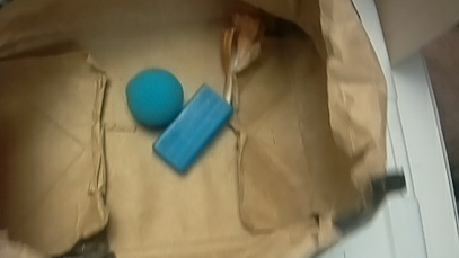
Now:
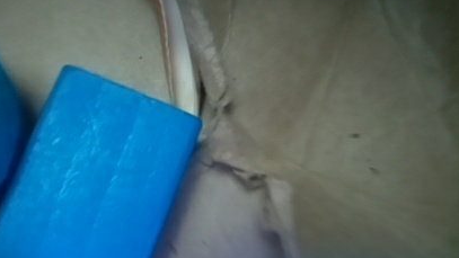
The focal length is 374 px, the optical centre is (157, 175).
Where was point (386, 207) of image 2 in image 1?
[273, 153]
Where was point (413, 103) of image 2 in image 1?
[292, 127]
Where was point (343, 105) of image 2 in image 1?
[270, 121]
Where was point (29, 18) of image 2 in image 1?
[189, 68]
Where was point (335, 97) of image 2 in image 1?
[269, 118]
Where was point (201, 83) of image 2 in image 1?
[231, 102]
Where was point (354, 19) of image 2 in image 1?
[282, 97]
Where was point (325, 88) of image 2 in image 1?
[266, 114]
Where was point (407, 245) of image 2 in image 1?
[276, 165]
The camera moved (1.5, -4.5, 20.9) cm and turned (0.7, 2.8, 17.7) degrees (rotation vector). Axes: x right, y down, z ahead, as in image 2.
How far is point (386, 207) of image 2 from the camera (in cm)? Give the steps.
In image 1: (273, 153)
Lens distortion: too large to triangulate
Depth ~ 8.3 cm
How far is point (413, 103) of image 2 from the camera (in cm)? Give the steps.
In image 1: (292, 127)
Lens distortion: too large to triangulate
Depth ~ 8.5 cm
